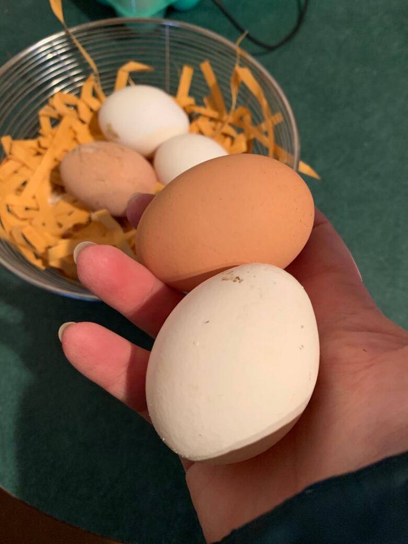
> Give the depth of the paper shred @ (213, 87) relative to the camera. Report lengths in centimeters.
Close to 31.9 cm.
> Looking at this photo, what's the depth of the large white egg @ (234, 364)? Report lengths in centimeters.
17.3 cm, roughly.
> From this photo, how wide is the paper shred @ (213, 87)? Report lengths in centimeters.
About 0.5 cm.
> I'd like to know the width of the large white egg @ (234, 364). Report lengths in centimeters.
4.7 cm wide.
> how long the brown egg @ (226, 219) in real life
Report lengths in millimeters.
My estimate is 59 mm.
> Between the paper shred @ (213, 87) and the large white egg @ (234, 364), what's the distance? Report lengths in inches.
~7.5 in
